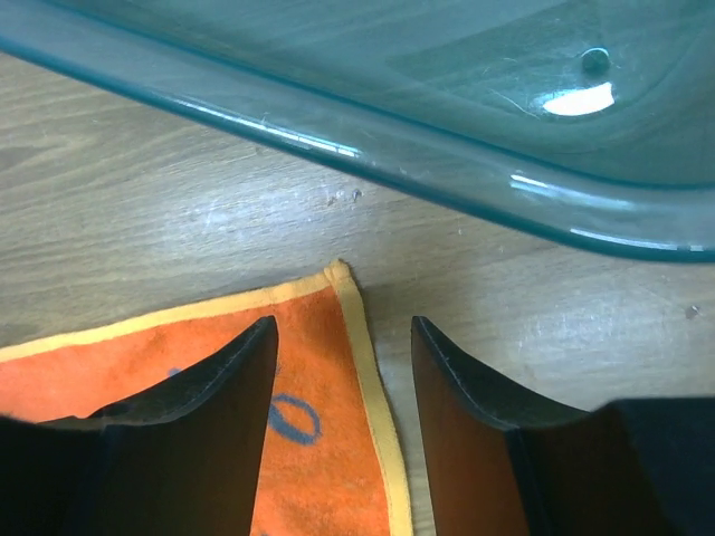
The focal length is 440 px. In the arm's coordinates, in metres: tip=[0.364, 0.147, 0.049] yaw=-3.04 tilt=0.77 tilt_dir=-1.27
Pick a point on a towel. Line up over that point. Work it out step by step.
Towel: at (331, 479)
Spot straight below the gripper: (359, 309)
Offset right in the image ≈ -0.015 m
Offset up in the image ≈ -0.079 m
Image right, in the arm's axes = (cos(yaw), sin(yaw)) = (cos(-3.04), sin(-3.04)) = (-0.995, -0.101)
Image up, in the arm's axes = (-sin(yaw), cos(yaw)) = (0.101, -0.995)
Move = offset right × image right + offset up × image up = -0.015 × (-0.995, -0.101) + (-0.079) × (0.101, -0.995) = (0.007, 0.080) m
Goal = tip + move = (0.364, 0.147) + (0.007, 0.080) = (0.371, 0.227) m
Length of the move = √(0.007² + 0.080²) = 0.080 m
Lined up to begin with (within 0.02 m)? 0.080 ≥ 0.02, so no
